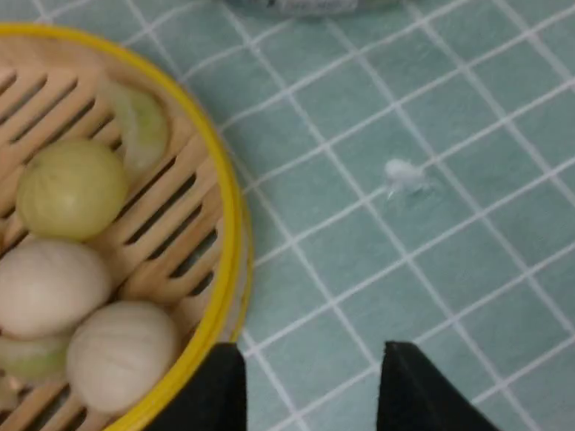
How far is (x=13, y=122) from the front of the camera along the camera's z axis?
36.3 centimetres

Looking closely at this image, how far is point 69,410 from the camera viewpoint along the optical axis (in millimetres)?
295

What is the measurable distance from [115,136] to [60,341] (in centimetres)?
11.2

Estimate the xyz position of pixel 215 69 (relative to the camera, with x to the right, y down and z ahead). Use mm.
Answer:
(-42, -85, 392)

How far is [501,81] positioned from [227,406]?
13.49 inches

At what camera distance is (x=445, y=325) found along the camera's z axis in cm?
34.3

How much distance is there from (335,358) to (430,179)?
113 millimetres

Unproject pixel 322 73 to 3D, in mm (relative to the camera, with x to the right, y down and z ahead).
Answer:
(21, -83, 391)

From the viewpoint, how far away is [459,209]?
0.364m

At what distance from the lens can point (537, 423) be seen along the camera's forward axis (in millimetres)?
327

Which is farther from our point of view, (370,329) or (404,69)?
(404,69)

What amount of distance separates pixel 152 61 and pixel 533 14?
0.758 feet

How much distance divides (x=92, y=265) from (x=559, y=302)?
0.234 meters

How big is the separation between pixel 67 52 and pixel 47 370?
0.550ft

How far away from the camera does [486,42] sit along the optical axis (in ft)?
1.315

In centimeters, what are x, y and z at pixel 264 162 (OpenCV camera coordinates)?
(-1.3, -3.0, 37.3)

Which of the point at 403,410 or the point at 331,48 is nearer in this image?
the point at 403,410

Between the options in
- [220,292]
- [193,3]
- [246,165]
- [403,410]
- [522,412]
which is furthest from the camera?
[193,3]

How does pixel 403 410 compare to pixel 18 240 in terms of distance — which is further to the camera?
pixel 18 240

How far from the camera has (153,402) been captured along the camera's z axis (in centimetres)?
25.9

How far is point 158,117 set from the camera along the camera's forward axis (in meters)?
0.344

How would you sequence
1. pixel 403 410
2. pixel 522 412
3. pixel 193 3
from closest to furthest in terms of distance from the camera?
pixel 403 410
pixel 522 412
pixel 193 3

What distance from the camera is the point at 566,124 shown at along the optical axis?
38.1 centimetres
